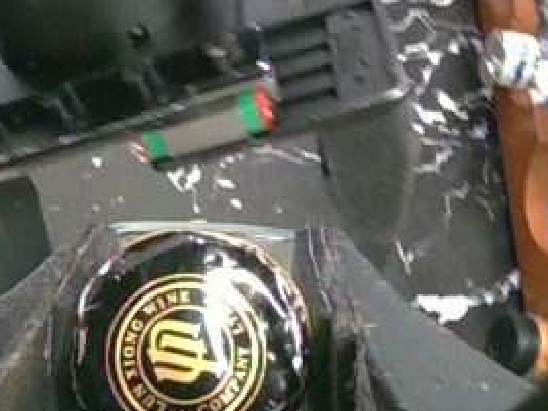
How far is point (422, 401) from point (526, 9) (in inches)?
19.96

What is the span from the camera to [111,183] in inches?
16.55

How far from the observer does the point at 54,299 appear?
106 mm

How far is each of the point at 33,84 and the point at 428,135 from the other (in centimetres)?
33.7

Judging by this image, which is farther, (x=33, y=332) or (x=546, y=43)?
(x=546, y=43)

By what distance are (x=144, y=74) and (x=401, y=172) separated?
2.62 inches

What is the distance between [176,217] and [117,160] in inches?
1.58

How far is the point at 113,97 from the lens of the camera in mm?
205

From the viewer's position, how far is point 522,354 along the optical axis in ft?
1.272

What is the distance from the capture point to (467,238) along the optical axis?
1.594ft

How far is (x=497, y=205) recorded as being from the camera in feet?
1.662

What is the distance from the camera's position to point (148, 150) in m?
0.204

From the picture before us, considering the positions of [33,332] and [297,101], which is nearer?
[33,332]

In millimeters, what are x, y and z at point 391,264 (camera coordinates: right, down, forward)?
(60, 29, 458)

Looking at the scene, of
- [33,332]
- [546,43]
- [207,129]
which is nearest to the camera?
[33,332]

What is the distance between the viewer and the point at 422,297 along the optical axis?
1.491 feet

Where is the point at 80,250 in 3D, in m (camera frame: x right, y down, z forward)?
(-0.027, 0.006, 0.125)

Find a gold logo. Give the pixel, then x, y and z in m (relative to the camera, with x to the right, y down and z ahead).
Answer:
(187, 344), at (-0.011, 0.017, 0.109)
